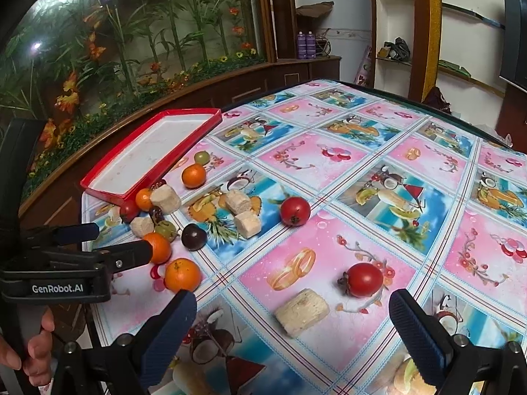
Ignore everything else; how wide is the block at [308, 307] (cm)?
About 3.5 cm.

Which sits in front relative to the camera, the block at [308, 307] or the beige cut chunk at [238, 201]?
The block.

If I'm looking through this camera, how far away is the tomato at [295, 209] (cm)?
About 22.2 cm.

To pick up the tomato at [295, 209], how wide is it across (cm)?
About 3.0 cm.

